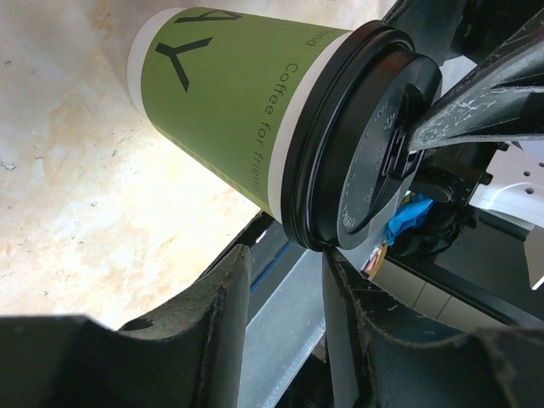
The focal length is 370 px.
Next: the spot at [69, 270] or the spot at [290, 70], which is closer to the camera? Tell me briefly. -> Should be the spot at [290, 70].
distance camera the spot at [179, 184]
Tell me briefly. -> Somewhere near 9.4 inches.
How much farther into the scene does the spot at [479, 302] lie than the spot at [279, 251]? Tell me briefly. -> My estimate is 142.3 inches.
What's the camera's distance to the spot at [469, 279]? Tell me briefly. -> The camera is 163.1 inches from the spot at [469, 279].
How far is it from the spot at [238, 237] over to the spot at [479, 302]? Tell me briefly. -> I get 178.2 inches.
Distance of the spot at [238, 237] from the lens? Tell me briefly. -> 13.3 inches, roughly.
